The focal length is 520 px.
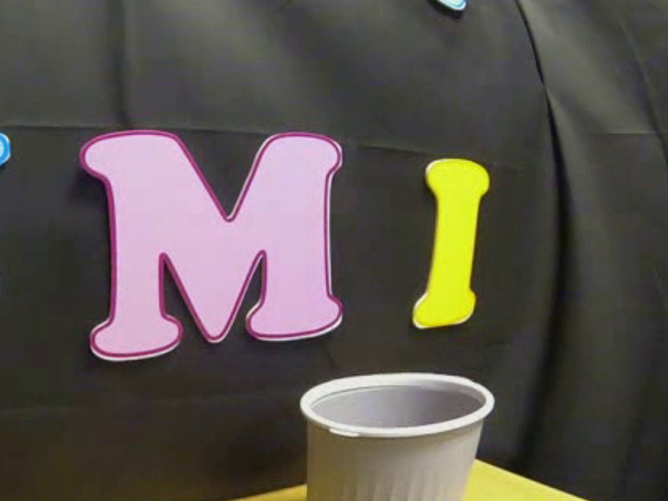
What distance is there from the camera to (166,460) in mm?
628

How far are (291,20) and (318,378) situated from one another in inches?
23.88

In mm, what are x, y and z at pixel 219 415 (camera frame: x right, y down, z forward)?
(-146, 257, 668)

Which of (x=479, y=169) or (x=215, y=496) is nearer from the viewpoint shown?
(x=215, y=496)

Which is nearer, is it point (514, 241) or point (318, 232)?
point (318, 232)

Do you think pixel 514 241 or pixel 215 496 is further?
pixel 514 241

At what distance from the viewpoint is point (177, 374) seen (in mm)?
629

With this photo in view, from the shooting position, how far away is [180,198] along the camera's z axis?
0.626 m

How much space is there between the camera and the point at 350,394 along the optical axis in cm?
66.7

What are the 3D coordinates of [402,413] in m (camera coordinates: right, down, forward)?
(0.110, 0.239, 0.677)

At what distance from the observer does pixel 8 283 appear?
0.504 meters

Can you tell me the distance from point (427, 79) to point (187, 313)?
0.630 metres

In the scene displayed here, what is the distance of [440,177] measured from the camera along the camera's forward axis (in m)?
0.894

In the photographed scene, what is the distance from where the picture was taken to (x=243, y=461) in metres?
0.697

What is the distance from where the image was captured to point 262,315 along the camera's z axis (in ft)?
2.282

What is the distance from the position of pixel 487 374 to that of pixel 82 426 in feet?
2.536

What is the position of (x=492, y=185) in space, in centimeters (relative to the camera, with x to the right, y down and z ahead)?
(32.5, -14.0, 98.1)

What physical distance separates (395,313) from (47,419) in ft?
1.824

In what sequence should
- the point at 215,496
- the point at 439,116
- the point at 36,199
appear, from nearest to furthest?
the point at 36,199, the point at 215,496, the point at 439,116

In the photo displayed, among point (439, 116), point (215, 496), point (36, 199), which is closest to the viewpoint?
point (36, 199)

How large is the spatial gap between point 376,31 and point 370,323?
0.541 m

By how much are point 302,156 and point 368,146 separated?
129mm

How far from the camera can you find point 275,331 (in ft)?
2.321
